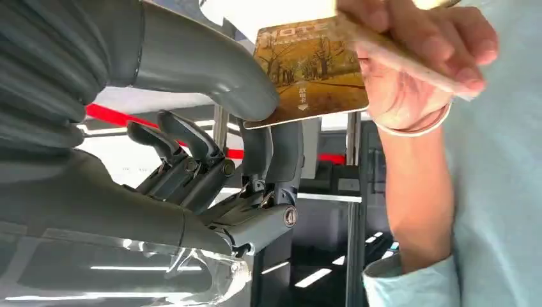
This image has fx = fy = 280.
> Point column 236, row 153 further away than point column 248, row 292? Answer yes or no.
No.
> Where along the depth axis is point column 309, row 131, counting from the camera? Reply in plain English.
The camera sees point column 309, row 131 at a depth of 3.5 feet.
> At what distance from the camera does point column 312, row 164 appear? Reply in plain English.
Point column 312, row 164 is at a depth of 3.4 feet.
